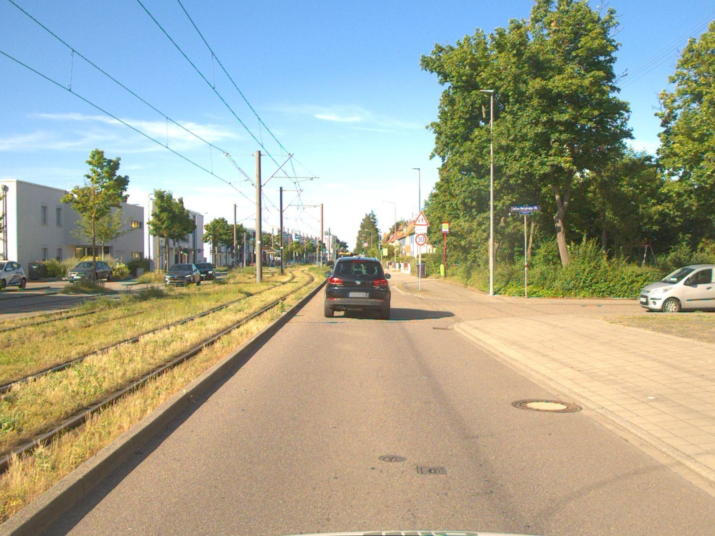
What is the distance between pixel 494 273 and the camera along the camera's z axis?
105ft

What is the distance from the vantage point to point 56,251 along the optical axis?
63.7 m

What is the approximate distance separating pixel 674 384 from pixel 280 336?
8220 mm

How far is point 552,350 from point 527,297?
18471mm

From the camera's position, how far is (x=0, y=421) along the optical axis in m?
6.72

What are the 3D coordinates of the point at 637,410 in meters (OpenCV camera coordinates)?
(3.00, 1.46, 7.65)

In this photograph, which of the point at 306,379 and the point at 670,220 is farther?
the point at 670,220

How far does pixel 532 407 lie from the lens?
314 inches

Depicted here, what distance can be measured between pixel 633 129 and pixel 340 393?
87.4ft

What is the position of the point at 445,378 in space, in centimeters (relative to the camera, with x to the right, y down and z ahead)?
(122, 146, 989)

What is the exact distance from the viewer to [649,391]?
8.47 metres

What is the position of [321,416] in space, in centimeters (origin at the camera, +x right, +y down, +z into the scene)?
(-37, 144, 738)

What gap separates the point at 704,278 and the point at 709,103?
855cm

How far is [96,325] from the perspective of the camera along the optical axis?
653 inches

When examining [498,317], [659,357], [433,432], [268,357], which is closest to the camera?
[433,432]

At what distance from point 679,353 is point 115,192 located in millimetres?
33446

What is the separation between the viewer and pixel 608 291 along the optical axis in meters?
30.6

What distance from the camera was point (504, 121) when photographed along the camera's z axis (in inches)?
1183

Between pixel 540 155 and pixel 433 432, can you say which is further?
pixel 540 155

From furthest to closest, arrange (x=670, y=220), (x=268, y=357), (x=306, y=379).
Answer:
(x=670, y=220)
(x=268, y=357)
(x=306, y=379)

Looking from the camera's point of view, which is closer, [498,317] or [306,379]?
[306,379]

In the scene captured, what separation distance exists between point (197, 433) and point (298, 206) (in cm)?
5484

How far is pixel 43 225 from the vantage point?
201 ft
